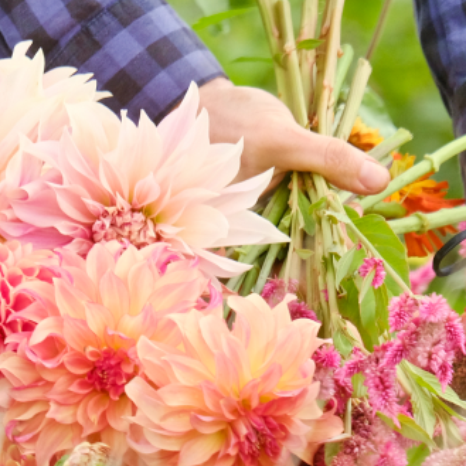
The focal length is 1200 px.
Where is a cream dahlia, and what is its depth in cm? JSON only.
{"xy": [149, 187], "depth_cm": 84.1}
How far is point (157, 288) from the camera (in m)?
0.78
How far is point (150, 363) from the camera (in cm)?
75.7
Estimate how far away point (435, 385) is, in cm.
80.7
